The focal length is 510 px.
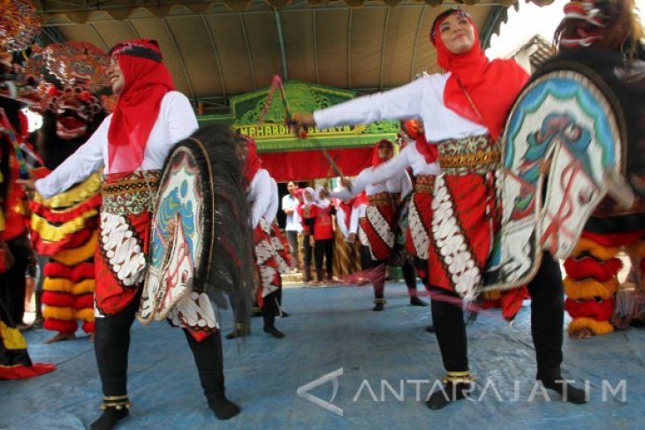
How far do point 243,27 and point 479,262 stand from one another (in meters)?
7.37

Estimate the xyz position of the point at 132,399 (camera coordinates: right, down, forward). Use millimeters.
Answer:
(-970, 941, 2604)

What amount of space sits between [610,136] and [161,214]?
1702 millimetres

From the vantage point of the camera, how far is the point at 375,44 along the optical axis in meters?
9.18

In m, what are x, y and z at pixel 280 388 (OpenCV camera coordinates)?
(-0.22, 0.89, 2.64)

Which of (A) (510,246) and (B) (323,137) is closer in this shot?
(A) (510,246)

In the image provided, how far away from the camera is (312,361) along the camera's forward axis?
10.4ft

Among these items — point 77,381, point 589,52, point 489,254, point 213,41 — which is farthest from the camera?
point 213,41

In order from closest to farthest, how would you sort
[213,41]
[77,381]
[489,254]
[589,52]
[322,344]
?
[589,52] → [489,254] → [77,381] → [322,344] → [213,41]

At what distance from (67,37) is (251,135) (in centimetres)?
341

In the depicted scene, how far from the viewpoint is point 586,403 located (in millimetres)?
2148

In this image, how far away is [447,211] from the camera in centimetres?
225

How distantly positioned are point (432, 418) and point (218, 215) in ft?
3.96

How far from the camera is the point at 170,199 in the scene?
212 centimetres

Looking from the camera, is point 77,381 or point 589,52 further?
point 77,381

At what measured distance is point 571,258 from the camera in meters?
3.39

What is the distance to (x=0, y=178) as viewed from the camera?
2.89 meters

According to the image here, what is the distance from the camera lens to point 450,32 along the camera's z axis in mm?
2332

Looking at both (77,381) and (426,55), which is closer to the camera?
(77,381)

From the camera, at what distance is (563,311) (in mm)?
2197

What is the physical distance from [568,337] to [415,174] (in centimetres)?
147

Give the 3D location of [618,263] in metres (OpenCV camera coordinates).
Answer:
(1.98, 0.32, 3.41)

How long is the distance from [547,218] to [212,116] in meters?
9.01
